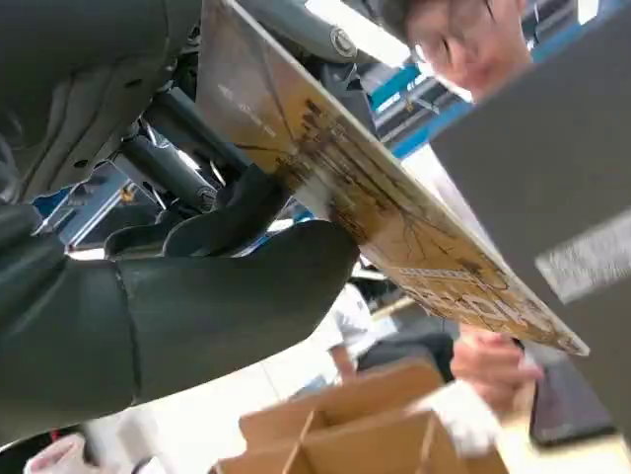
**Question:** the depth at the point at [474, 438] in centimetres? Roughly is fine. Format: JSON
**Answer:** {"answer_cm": 19}

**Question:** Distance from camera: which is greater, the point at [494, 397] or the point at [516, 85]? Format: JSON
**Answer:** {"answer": "point at [494, 397]"}

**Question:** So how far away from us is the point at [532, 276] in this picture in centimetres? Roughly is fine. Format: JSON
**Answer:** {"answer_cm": 23}

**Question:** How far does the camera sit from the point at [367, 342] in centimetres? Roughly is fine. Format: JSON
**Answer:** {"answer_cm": 147}

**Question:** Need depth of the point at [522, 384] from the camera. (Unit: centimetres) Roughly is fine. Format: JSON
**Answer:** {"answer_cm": 40}

